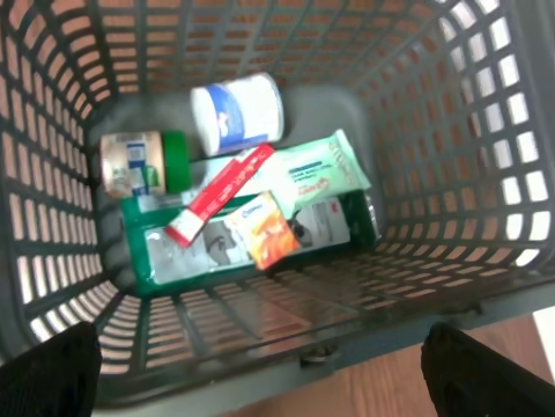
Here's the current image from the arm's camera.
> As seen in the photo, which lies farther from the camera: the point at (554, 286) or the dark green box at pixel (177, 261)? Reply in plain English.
In this photo, of the point at (554, 286) and the dark green box at pixel (177, 261), the more distant one is the dark green box at pixel (177, 261).
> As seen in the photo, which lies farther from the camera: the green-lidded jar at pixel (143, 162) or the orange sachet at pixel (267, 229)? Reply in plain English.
In this photo, of the green-lidded jar at pixel (143, 162) and the orange sachet at pixel (267, 229), the more distant one is the orange sachet.
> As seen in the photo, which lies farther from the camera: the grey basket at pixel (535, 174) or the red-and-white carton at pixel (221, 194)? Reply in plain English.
In this photo, of the grey basket at pixel (535, 174) and the red-and-white carton at pixel (221, 194), the more distant one is the red-and-white carton.
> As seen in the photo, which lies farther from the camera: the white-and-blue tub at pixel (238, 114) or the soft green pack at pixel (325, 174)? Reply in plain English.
In this photo, of the white-and-blue tub at pixel (238, 114) and the soft green pack at pixel (325, 174), the more distant one is the soft green pack.
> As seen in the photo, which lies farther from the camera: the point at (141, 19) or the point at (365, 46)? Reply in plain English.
In this photo, of the point at (141, 19) and the point at (365, 46), the more distant one is the point at (365, 46).
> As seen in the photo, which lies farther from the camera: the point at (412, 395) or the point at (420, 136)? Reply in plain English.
In this photo, of the point at (412, 395) and the point at (420, 136), the more distant one is the point at (412, 395).
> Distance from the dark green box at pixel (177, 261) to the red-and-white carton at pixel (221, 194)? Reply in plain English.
The real-world distance between the red-and-white carton at pixel (221, 194) and the dark green box at pixel (177, 261) is approximately 0.089 m.
